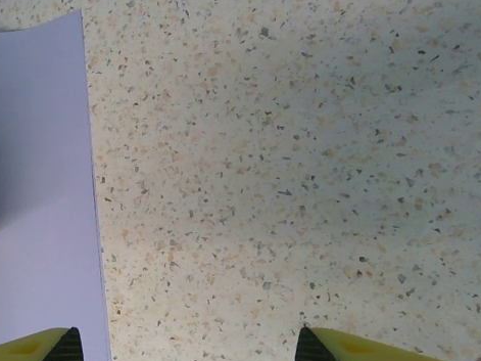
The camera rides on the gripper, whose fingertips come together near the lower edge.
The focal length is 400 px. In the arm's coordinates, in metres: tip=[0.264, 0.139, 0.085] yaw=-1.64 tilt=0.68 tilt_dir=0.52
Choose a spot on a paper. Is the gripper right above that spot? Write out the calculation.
Paper: at (23, 154)
Going straight down, the gripper lands at: (266, 298)
Offset right in the image: about -0.132 m
Offset up in the image: about 0.071 m
Image right, in the arm's axes = (cos(yaw), sin(yaw)) = (cos(-1.64), sin(-1.64)) = (-0.069, -0.998)
Image up, in the arm's axes = (-sin(yaw), cos(yaw)) = (0.998, -0.069)
Move = offset right * image right + offset up * image up = -0.132 * (-0.069, -0.998) + 0.071 * (0.998, -0.069) = (0.080, 0.127) m
Target = tip + move = (0.264, 0.139) + (0.080, 0.127) = (0.344, 0.266) m
Distance to move = sqrt(0.080^2 + 0.127^2) = 0.150 m
Lined up (within 0.02 m)? 0.150 >= 0.02, so no
